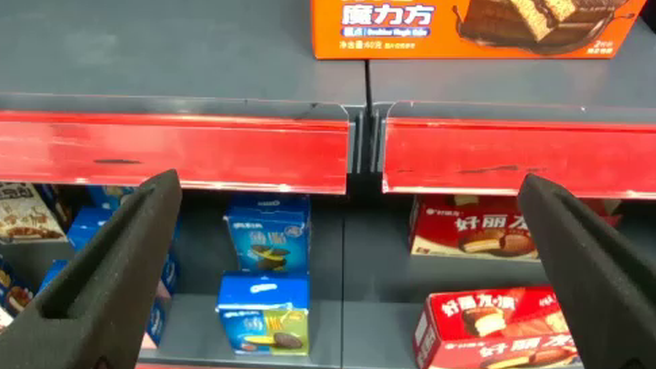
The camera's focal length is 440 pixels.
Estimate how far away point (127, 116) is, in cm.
24.0
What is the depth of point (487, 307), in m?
0.456
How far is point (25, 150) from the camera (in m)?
0.249
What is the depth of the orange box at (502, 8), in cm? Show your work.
Real size ~ 16.9 cm
Opposite edges: (313, 8), (640, 8)
Size in pixels = 640 - 313 = 327 px
Depth = focal length * real size / size in pixels = 440 * 16.9 / 327 = 22.7 cm
